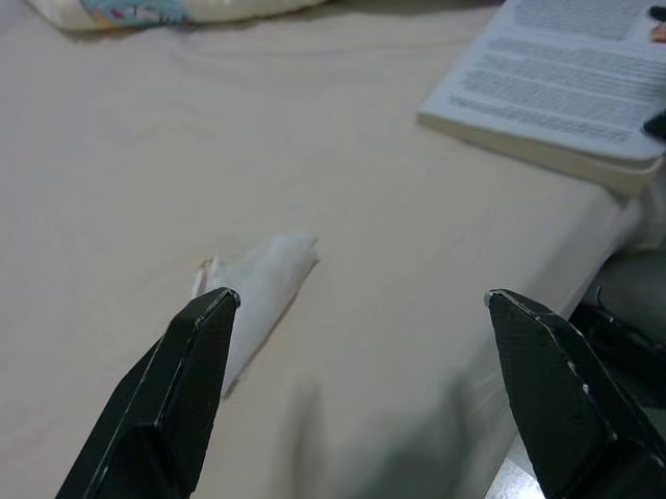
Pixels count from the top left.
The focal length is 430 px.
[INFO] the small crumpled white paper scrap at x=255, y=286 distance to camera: 26.0 centimeters
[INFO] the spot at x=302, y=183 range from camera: 30.7 centimeters
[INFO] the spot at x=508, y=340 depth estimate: 10.1 centimeters
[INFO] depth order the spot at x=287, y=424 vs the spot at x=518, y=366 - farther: The spot at x=287, y=424
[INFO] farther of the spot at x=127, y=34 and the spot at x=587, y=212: The spot at x=127, y=34
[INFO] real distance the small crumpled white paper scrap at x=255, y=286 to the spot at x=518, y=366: 18.8 centimeters
